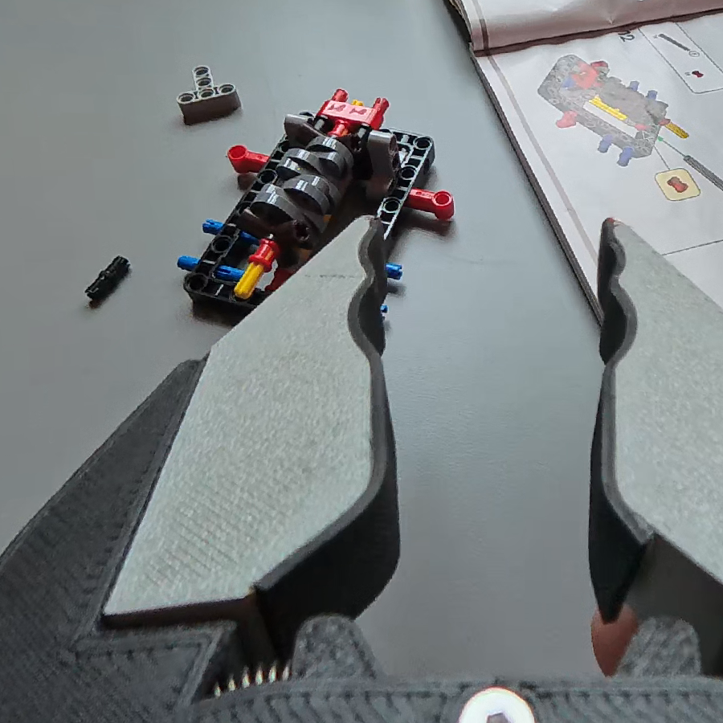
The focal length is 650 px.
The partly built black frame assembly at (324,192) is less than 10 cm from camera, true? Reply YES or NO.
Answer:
NO
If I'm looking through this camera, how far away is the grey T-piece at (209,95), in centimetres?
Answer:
Estimated at 27.4 cm.
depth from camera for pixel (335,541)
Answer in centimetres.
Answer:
It's 7.3 cm away.
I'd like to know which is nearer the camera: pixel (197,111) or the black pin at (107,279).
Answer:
The black pin at (107,279) is closest.
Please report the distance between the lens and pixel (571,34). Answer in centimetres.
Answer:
Maybe 26.6 cm.
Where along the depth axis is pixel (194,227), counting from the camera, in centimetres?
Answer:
Depth: 24.4 cm.
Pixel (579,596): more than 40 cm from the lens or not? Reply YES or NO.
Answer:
NO
